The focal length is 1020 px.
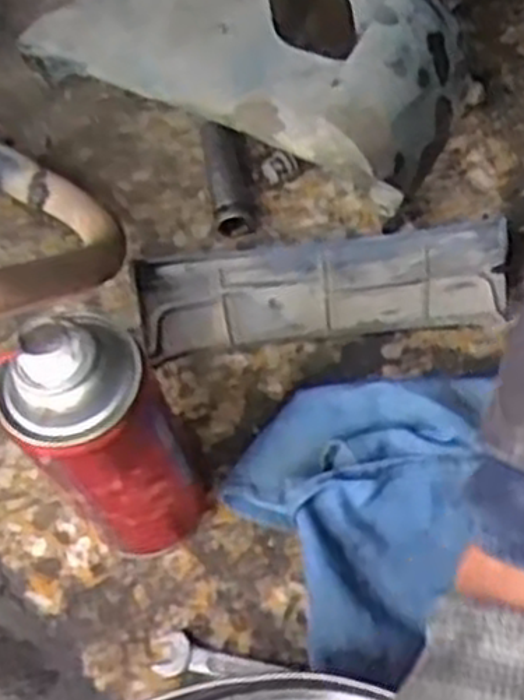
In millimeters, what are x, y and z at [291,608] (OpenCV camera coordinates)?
(15, 124, 507)

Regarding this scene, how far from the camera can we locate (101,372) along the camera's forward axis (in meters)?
0.399

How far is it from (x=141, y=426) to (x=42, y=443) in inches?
1.54

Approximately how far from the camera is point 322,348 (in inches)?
22.62

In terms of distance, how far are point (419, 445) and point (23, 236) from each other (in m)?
0.278

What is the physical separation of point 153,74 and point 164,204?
0.259 feet

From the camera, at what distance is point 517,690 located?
243mm

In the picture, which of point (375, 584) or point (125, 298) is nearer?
point (375, 584)

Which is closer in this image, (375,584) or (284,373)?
(375,584)

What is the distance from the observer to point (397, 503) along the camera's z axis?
1.673ft

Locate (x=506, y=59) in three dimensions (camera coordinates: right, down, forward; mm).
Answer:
(162, -194, 658)

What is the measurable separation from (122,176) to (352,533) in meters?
0.275

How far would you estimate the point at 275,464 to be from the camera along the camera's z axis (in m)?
0.522

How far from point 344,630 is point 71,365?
0.611ft

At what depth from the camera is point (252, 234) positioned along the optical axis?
2.011ft

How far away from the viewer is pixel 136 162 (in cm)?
65.0

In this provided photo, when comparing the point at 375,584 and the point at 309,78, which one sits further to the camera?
the point at 309,78

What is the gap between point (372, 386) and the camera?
0.519m

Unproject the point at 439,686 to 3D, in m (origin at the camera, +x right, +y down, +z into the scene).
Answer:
(0.044, 0.082, 0.254)

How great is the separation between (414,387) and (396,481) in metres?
0.047

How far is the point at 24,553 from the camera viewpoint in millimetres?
540
